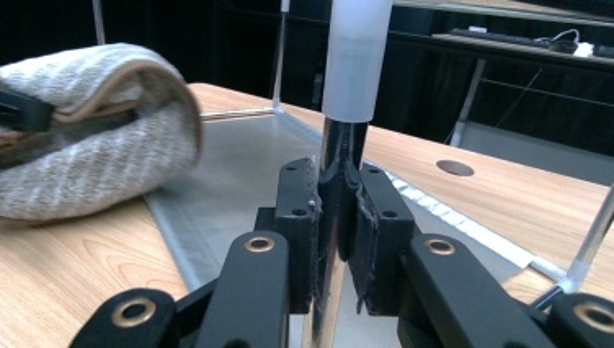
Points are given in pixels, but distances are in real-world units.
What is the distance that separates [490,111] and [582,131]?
0.38 metres

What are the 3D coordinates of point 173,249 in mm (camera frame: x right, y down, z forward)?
(-107, 60, 282)

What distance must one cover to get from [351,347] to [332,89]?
0.613 ft

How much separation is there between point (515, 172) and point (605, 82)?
1445 mm

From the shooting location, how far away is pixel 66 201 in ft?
0.92

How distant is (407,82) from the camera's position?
1.65 metres

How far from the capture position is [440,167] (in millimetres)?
486

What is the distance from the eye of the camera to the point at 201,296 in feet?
0.22

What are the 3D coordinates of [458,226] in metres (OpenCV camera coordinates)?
(0.150, 0.052, 0.355)

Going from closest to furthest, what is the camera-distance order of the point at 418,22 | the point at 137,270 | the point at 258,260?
the point at 258,260 < the point at 137,270 < the point at 418,22

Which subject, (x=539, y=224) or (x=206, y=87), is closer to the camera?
(x=539, y=224)

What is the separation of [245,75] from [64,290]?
1.49m

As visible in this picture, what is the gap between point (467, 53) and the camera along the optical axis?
121.4 centimetres

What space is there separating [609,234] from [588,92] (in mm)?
1529

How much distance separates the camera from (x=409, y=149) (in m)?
0.53

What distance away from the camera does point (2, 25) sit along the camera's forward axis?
940 mm

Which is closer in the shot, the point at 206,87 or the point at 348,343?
the point at 348,343

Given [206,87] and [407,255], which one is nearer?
[407,255]

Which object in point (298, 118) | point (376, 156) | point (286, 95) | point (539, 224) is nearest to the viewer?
point (539, 224)

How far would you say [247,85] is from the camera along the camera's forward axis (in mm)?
1639

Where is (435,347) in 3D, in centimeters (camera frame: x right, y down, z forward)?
(2.5, 3.3, 6.8)

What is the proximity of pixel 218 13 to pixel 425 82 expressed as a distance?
990 mm

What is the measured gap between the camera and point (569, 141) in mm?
1627
